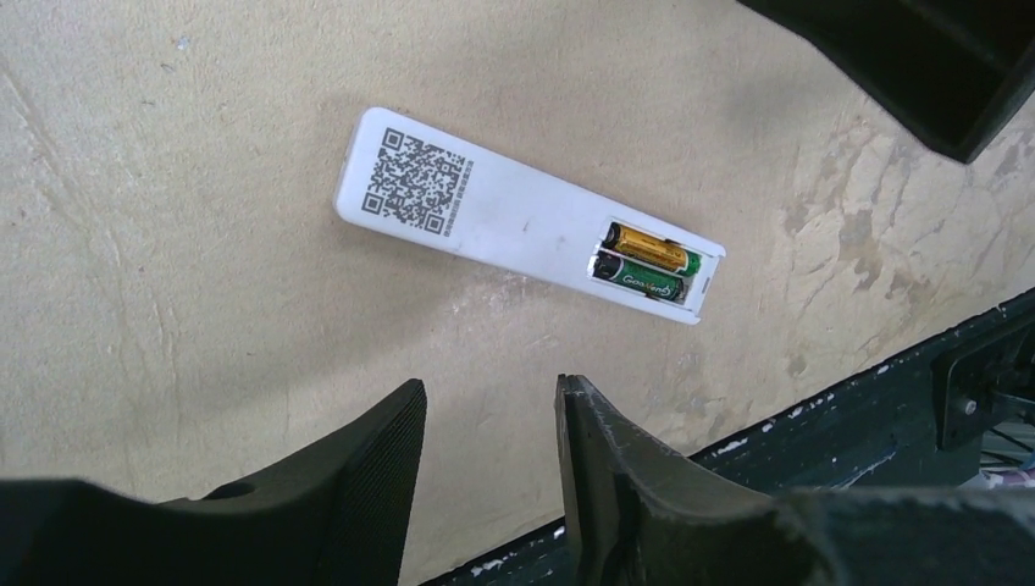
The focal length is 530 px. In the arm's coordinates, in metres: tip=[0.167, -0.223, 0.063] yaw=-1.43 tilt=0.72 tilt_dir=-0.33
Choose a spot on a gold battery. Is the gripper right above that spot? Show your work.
Gold battery: at (626, 241)
Going straight down, the gripper lands at: (448, 332)
Offset right in the picture ≈ 0.062 m
Offset up in the picture ≈ 0.035 m
Picture right, in the arm's axes = (cos(yaw), sin(yaw)) = (cos(-1.43), sin(-1.43)) = (0.140, -0.990)
Picture up, in the arm's axes = (-sin(yaw), cos(yaw)) = (0.990, 0.140)
Move = offset right · picture right + offset up · picture up = 0.062 · (0.140, -0.990) + 0.035 · (0.990, 0.140) = (0.043, -0.056) m
New position = tip + move = (0.167, -0.223) + (0.043, -0.056) = (0.210, -0.279) m
Length of the move = √(0.043² + (-0.056)²) = 0.071 m
Lined up (within 0.02 m)? 0.071 ≥ 0.02, so no
